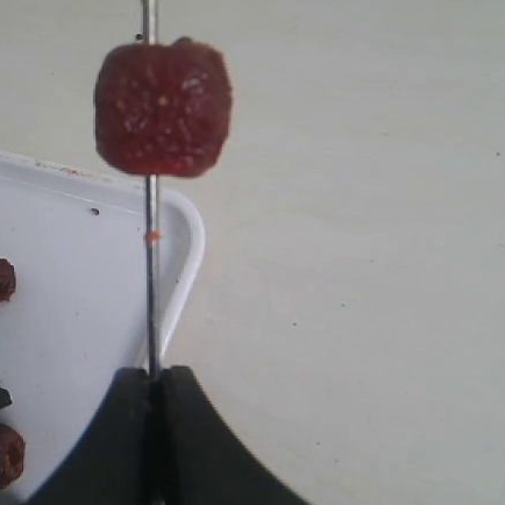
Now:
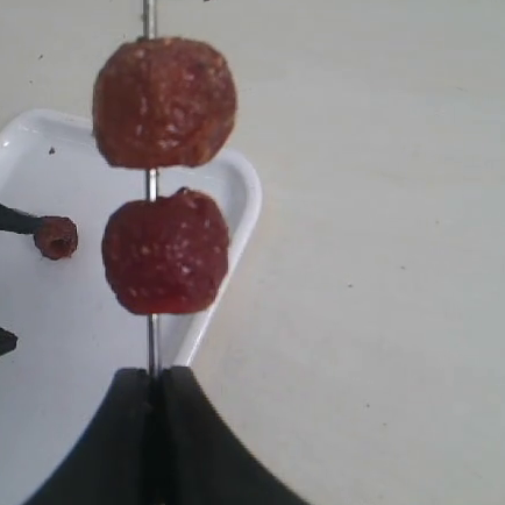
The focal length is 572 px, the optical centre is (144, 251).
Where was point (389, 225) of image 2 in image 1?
[328, 263]
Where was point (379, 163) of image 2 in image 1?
[315, 204]
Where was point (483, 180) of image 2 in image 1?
[410, 221]
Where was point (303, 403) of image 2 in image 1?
[257, 442]
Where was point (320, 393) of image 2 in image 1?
[273, 432]
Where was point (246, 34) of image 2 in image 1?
hidden
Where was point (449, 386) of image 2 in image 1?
[394, 419]
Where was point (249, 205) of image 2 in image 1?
[194, 245]
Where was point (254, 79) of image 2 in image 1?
hidden
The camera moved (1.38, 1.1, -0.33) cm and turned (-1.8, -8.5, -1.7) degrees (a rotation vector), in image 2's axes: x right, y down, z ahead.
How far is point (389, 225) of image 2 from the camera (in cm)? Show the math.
In image 1: (328, 263)
Lens distortion: small
Corrected for the turn = (328, 263) rotated by (1.8, 8.5, 1.7) degrees = (427, 252)
Disparity in x = 427 - 389 = 38 px
Pixels from centre = 427 - 144 = 283 px
Depth = (focal length * move right - pixels from centre * move ahead) / disparity = (572 * 1.38 - 283 * (-0.33)) / 38 = (789.36 - (-93.39)) / 38 = 882.75 / 38 = 23.2 cm
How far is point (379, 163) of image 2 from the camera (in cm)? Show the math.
In image 1: (315, 204)
Lens distortion: small
Corrected for the turn = (315, 204) rotated by (1.8, 8.5, 1.7) degrees = (415, 189)
Disparity in x = 415 - 379 = 36 px
Pixels from centre = 415 - 144 = 271 px
Depth = (focal length * move right - pixels from centre * move ahead) / disparity = (572 * 1.38 - 271 * (-0.33)) / 36 = (789.36 - (-89.43)) / 36 = 878.79 / 36 = 24.4 cm
